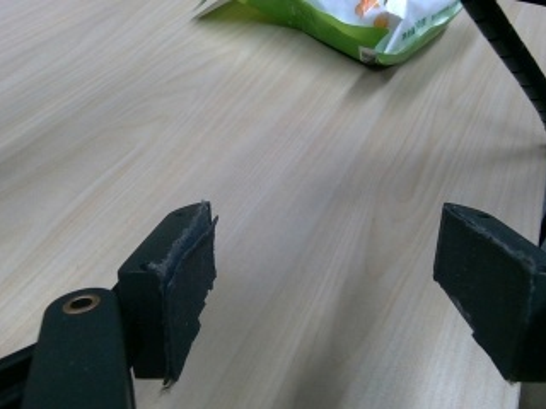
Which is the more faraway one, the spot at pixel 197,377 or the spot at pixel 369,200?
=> the spot at pixel 369,200
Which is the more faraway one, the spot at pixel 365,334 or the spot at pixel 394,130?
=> the spot at pixel 394,130
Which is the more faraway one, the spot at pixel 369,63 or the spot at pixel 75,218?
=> the spot at pixel 369,63
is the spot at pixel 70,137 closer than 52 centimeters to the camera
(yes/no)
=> yes
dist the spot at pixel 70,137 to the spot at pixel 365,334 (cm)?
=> around 21.3 centimeters
